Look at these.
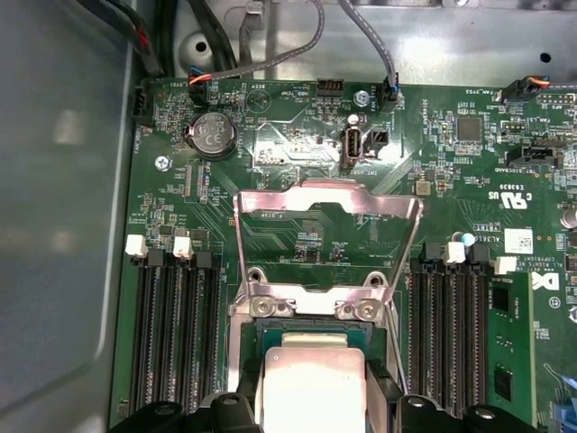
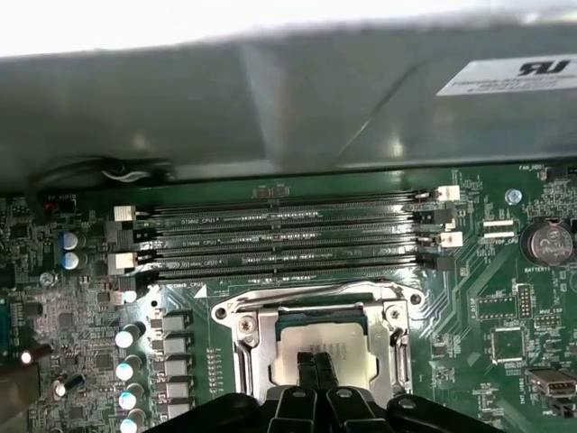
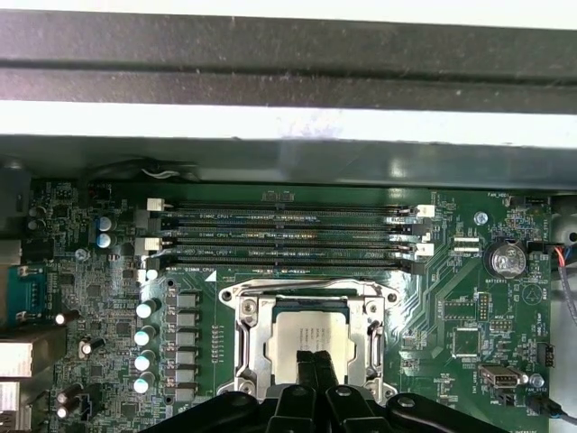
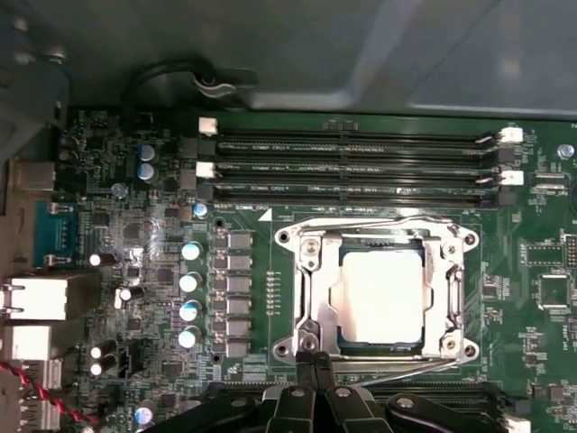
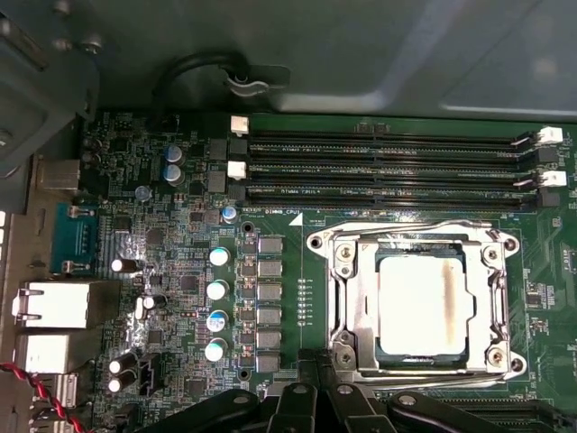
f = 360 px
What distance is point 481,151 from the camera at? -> approximately 0.175 m
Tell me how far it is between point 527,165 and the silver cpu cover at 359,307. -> approximately 0.104 m
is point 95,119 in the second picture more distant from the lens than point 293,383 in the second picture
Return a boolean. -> false
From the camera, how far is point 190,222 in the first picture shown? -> approximately 0.169 m
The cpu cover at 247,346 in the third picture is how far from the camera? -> approximately 0.197 m
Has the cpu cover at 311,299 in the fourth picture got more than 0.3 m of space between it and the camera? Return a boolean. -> false
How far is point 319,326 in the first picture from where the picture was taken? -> approximately 0.154 m
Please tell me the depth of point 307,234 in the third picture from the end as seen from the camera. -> approximately 0.203 m
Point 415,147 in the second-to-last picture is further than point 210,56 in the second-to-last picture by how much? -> approximately 0.043 m
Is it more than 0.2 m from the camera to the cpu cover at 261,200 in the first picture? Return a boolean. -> false
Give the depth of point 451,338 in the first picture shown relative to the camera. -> approximately 0.157 m
